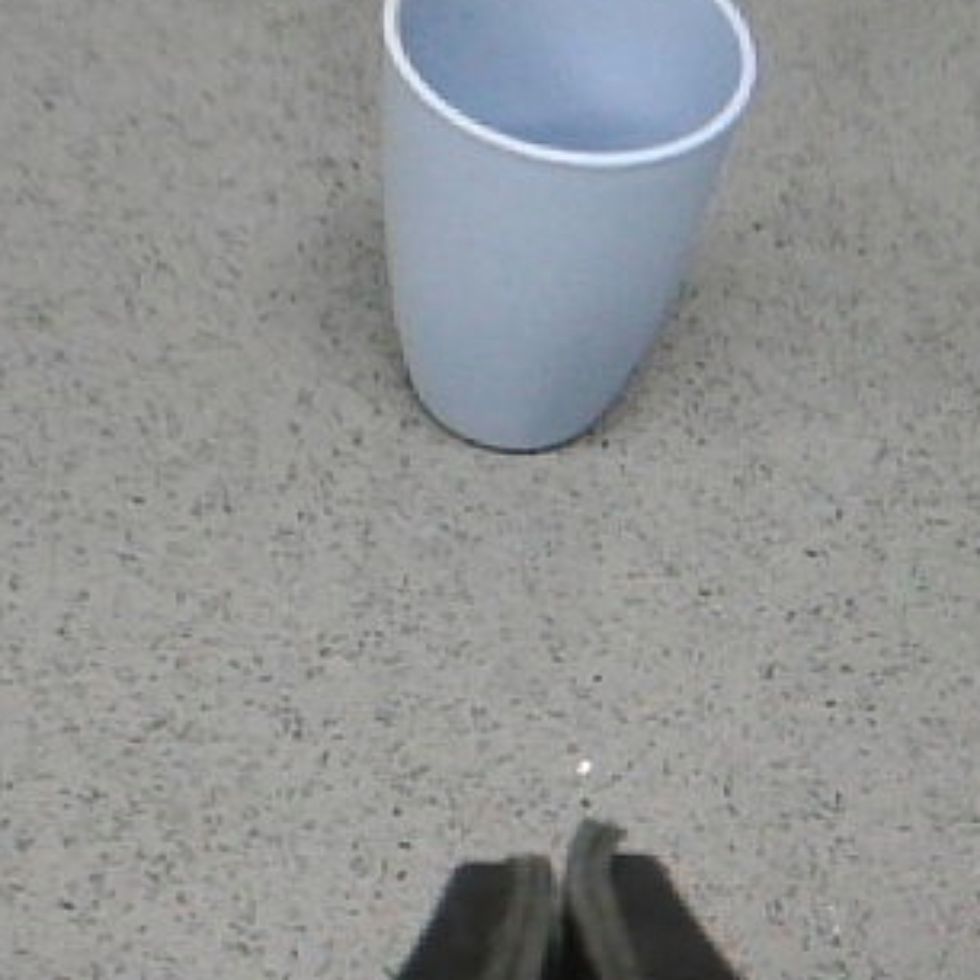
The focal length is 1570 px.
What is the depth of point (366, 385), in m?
0.402
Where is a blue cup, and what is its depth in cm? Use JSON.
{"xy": [568, 68], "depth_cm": 37.2}
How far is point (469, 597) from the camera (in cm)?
36.9
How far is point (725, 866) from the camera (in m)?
0.340
